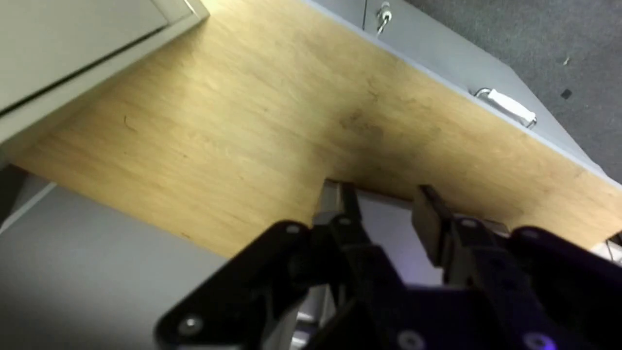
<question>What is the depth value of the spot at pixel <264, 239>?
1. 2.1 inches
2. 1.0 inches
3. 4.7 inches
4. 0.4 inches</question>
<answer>3</answer>
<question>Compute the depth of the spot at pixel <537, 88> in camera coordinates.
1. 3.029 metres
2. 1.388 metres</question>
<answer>2</answer>
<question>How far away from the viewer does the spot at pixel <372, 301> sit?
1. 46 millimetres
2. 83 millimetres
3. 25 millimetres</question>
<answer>2</answer>
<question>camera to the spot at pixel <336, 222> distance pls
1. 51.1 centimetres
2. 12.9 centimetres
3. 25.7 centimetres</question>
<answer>2</answer>
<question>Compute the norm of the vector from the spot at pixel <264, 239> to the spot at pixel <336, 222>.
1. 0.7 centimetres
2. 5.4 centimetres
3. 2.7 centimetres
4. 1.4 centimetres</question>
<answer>3</answer>
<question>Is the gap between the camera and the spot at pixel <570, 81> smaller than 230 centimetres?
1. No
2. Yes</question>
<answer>2</answer>
